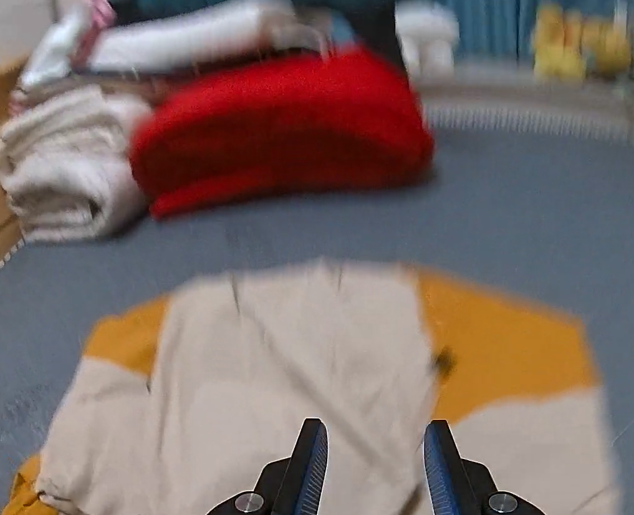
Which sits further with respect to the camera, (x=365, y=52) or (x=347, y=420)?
(x=365, y=52)

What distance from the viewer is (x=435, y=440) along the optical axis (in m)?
0.10

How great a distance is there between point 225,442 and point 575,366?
330 millimetres

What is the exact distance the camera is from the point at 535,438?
9.52 inches

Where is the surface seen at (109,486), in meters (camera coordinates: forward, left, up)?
(0.268, 0.199, -0.192)

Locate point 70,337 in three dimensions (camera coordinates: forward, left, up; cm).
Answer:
(51.7, 40.0, -10.5)

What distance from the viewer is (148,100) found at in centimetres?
74.2

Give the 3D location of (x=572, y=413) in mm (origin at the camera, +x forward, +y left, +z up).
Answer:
(249, -212, -123)

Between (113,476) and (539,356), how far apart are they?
1.381 ft

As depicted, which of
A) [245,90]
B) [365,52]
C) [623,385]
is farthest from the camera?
[365,52]

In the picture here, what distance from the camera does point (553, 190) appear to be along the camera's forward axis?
0.62 meters

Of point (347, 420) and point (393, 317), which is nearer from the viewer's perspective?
point (347, 420)

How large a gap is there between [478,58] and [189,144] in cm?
137.8

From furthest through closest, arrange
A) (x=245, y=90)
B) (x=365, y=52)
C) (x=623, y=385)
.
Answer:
(x=365, y=52), (x=245, y=90), (x=623, y=385)

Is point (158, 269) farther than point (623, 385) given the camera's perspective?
Yes

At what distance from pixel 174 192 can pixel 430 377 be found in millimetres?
626

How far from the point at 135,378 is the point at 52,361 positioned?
0.24 metres

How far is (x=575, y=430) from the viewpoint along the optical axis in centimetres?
23.5

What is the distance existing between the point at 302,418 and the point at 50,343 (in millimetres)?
485

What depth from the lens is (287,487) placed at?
0.267ft

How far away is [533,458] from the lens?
0.751 feet

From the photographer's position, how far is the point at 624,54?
0.77 metres

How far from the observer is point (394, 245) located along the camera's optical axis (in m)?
0.54
